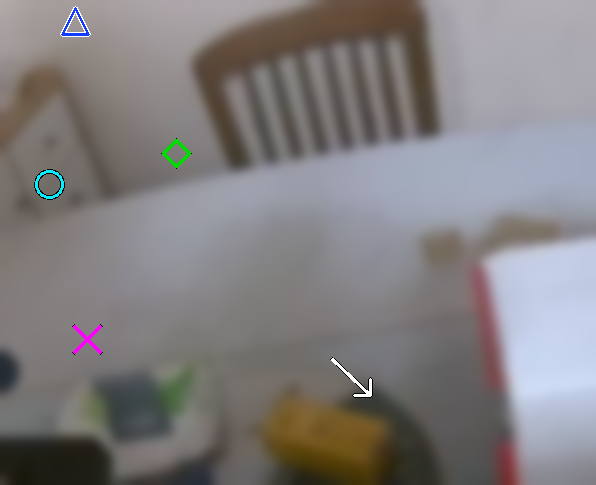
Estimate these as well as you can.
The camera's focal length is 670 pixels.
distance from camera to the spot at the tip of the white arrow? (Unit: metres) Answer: 0.43
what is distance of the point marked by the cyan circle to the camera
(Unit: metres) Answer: 1.28
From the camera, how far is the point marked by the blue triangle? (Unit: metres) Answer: 1.33
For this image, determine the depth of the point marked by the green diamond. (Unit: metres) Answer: 1.49
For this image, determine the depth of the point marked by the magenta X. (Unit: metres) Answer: 0.58
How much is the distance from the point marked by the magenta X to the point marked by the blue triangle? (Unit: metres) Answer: 0.98
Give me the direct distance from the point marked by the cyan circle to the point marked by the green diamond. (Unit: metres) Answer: 0.31
